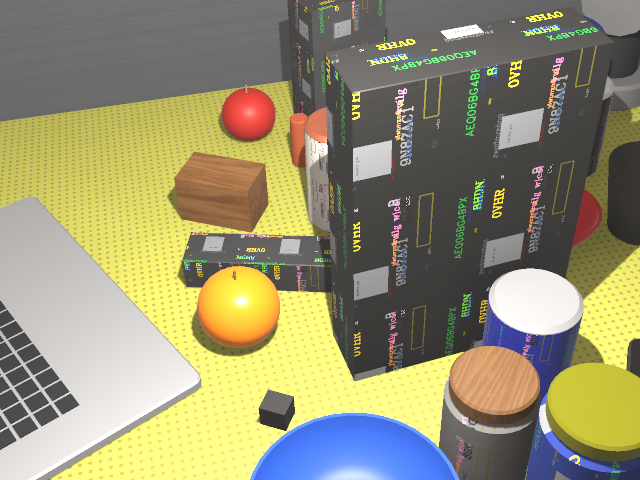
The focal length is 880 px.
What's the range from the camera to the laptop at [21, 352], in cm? 79.7 centimeters
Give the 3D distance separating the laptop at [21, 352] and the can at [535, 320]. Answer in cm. 45.5 centimeters
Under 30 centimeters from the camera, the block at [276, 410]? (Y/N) N
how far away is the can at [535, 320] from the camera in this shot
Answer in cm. 67.4 centimeters
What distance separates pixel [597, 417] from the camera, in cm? 56.2 centimeters
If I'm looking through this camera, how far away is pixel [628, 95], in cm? 107.6 centimeters
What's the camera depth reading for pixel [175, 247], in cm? 92.1 centimeters
